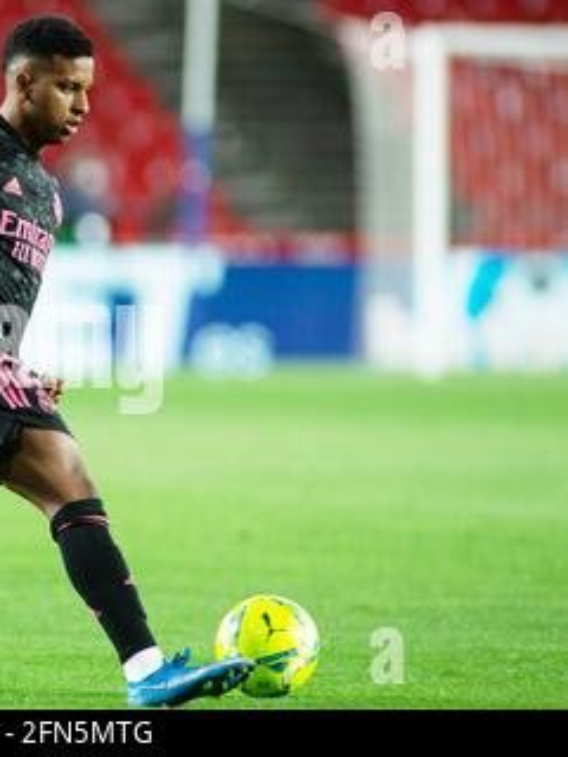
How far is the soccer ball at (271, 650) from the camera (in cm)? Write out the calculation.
Opposite edges: (214, 645), (319, 645)
Physical size ≈ 30.1 cm
Size in pixels = 319 - 214 = 105 px
Focal length ≈ 4560 px
Distance from the camera = focal length · physical size / size in pixels = 4560 · 30.1 / 105 = 1307.2 cm
